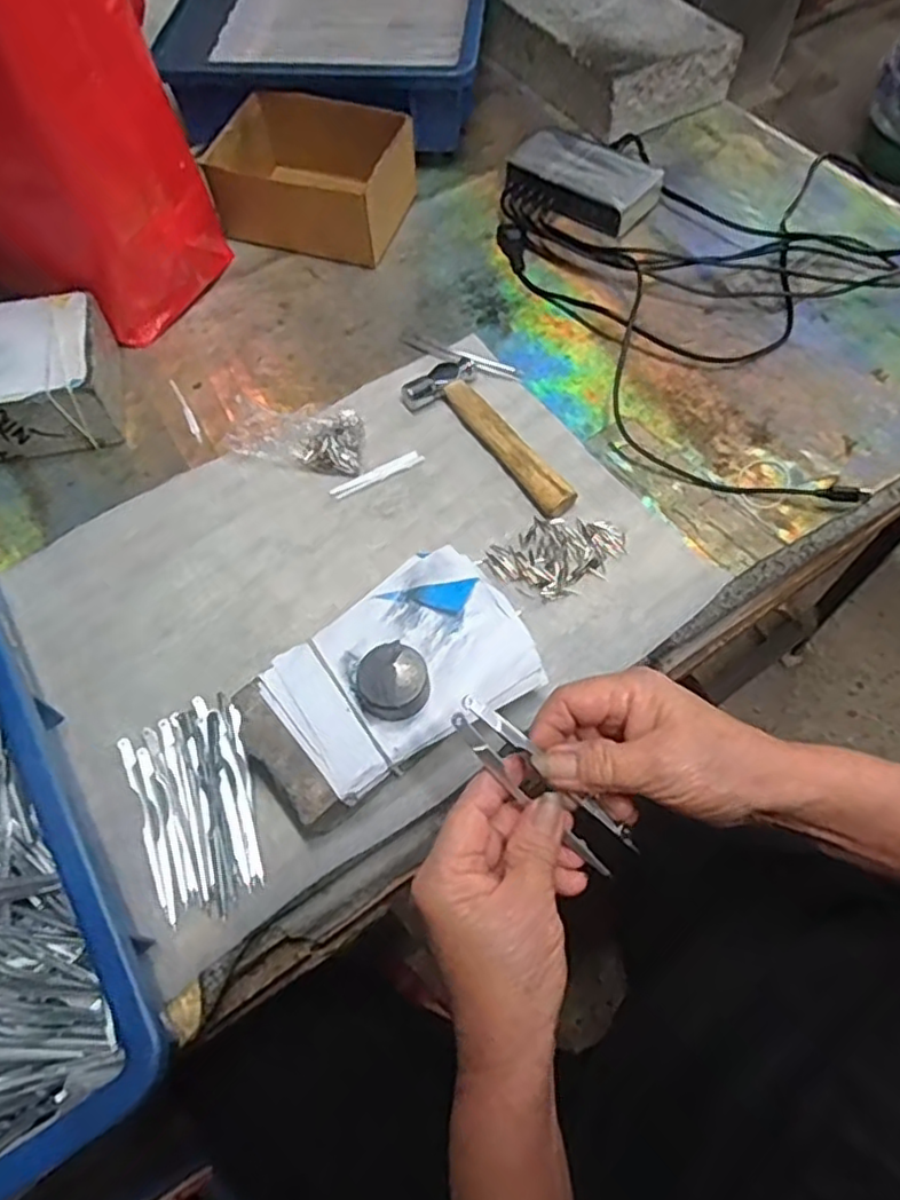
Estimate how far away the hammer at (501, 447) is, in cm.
53.4
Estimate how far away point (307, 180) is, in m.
0.613
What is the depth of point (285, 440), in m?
0.517
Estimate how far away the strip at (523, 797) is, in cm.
33.1
